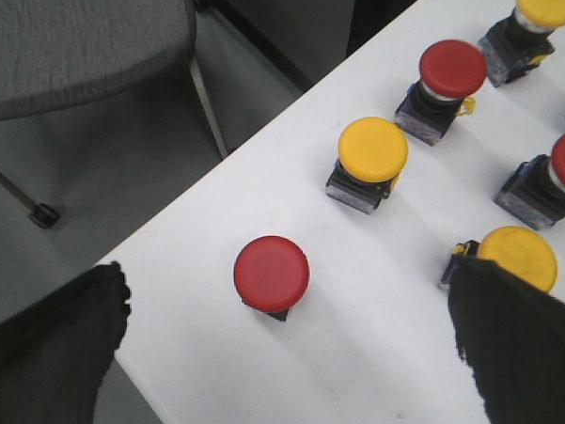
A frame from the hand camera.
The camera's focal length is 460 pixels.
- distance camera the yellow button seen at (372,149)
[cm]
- 24.6 cm
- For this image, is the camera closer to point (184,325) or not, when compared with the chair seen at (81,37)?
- Yes
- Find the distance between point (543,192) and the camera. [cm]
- 27.2 cm
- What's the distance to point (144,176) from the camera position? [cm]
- 110.4 cm
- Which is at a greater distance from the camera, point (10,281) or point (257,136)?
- Point (10,281)
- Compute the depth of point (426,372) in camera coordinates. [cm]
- 28.6 cm
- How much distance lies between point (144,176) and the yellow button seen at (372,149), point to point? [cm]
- 93.9 cm
